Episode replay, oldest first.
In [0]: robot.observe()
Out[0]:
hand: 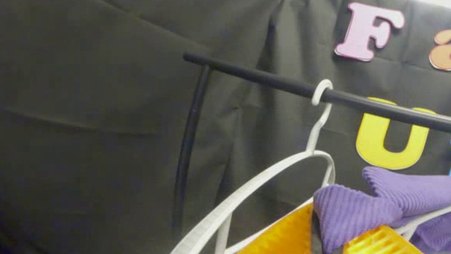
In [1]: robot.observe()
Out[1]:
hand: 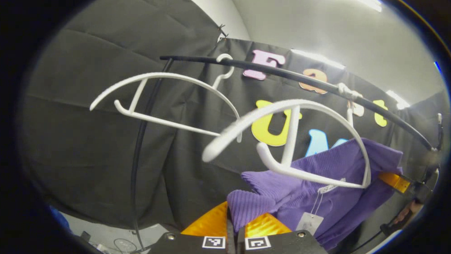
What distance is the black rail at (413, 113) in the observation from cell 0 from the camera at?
That's 224 mm.
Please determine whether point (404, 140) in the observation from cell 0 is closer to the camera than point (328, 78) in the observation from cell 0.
Yes.
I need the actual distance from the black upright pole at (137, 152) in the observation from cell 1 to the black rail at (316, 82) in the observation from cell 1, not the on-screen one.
Around 534 mm, point to point.
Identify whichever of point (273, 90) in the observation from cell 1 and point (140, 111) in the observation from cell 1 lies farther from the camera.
Point (273, 90) in the observation from cell 1 sits farther back.
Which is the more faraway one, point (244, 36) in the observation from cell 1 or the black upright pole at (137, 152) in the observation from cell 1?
It's point (244, 36) in the observation from cell 1.
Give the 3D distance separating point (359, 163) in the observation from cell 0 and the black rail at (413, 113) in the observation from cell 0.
That's roughly 722 mm.
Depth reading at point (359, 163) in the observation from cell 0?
I'd estimate 858 mm.
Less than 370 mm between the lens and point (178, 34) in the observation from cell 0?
No.
